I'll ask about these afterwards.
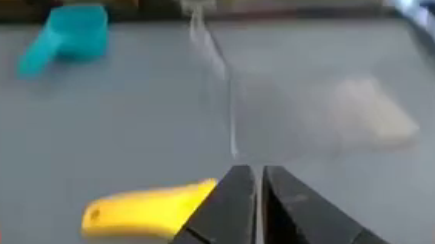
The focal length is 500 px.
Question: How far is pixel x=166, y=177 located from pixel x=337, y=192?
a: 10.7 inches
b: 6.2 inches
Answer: b

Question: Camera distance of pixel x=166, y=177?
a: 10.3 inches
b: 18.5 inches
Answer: b

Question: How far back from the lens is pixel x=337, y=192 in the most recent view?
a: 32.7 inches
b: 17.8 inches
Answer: b

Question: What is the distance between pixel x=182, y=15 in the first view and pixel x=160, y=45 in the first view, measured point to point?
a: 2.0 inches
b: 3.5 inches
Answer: b

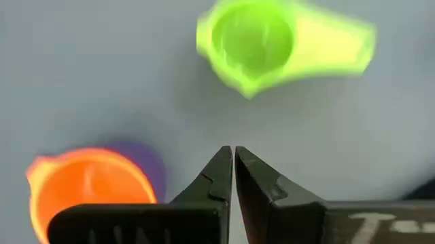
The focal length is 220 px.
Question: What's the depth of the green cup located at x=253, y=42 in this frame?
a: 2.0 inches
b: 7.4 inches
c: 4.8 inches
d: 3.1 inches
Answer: b

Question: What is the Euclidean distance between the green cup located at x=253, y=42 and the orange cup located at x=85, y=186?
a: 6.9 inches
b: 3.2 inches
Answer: a

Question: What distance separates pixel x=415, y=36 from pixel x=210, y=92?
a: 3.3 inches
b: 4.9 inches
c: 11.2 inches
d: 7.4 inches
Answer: d

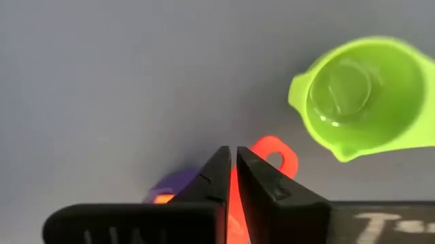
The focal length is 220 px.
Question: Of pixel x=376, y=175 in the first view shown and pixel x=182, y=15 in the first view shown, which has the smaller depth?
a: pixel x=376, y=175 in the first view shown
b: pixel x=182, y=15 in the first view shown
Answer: a

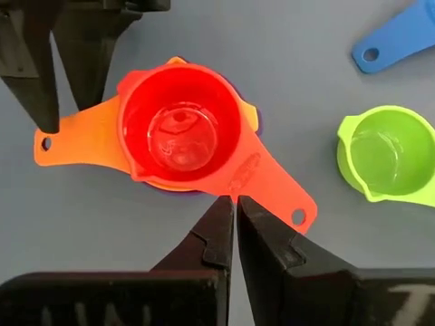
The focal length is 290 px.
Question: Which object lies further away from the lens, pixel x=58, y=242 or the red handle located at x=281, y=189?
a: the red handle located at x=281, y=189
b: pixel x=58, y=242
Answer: b

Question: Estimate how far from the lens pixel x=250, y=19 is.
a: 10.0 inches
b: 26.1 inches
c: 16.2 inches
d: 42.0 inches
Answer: a

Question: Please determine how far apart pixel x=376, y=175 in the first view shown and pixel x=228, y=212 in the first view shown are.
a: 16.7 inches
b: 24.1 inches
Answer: a

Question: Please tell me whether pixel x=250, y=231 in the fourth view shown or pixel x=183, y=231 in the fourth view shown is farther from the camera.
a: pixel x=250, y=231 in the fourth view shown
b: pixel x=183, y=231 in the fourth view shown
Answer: b

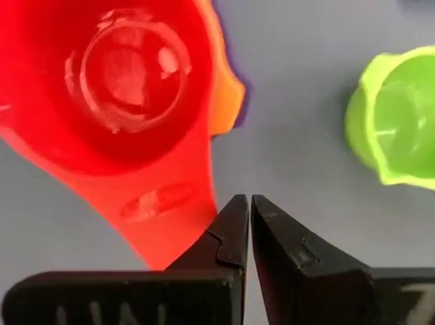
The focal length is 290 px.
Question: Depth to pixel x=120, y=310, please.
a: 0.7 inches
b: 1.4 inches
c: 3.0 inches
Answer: b

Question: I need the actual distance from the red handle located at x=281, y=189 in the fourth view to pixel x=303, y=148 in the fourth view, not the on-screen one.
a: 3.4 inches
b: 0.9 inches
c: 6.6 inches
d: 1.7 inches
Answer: a

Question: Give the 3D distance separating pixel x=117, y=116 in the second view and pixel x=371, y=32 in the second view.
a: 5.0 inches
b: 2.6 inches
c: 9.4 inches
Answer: c

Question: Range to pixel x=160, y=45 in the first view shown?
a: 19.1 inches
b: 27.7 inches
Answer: b

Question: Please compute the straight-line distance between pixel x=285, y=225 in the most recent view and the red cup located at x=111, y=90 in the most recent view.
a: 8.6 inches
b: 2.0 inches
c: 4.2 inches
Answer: c

